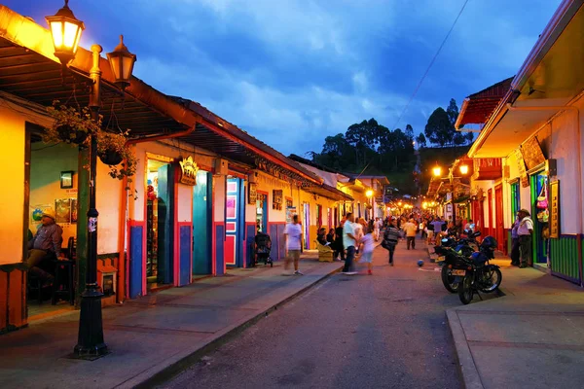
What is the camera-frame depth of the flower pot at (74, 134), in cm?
579.7
